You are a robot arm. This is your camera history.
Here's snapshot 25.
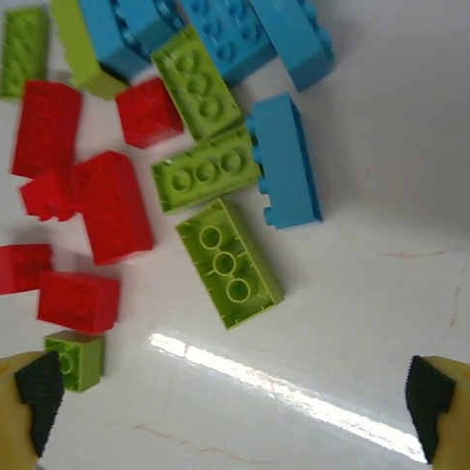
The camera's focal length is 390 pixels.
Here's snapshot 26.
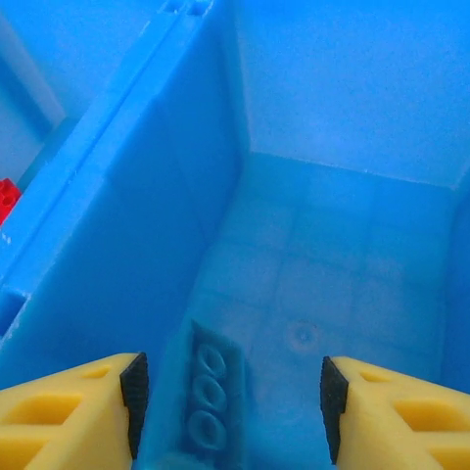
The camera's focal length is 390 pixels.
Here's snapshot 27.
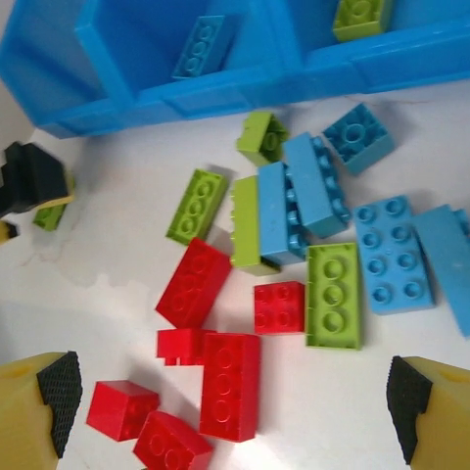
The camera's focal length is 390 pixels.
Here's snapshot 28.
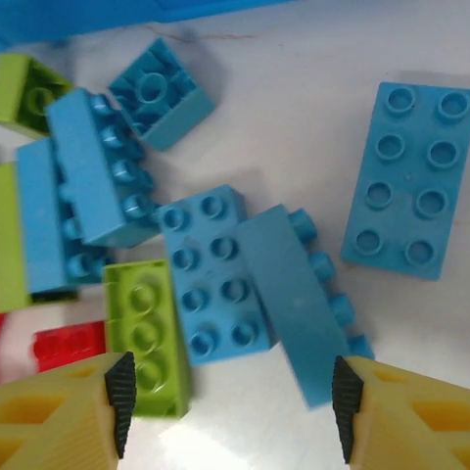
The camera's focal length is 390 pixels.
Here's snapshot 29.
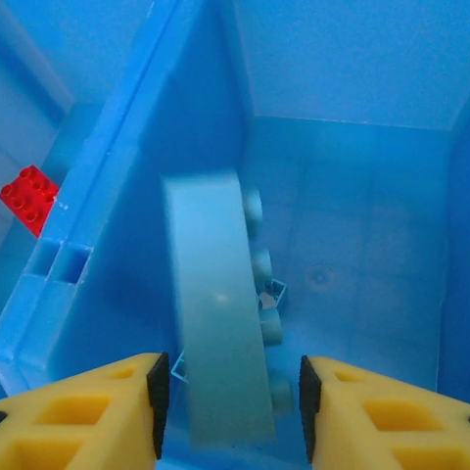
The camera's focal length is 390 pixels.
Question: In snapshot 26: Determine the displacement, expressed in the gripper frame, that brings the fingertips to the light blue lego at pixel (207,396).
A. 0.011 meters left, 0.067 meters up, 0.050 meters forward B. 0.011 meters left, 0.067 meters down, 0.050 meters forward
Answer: B

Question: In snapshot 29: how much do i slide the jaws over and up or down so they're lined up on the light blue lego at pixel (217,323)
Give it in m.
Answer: 0.004 meters left, 0.019 meters up

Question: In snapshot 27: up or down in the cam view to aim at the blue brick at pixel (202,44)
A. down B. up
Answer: B

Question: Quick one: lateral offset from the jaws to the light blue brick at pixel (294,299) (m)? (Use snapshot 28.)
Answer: 0.019 meters right

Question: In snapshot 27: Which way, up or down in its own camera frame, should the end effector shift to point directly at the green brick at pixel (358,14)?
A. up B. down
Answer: A

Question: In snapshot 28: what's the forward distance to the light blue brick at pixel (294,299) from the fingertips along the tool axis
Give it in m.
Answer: 0.031 meters

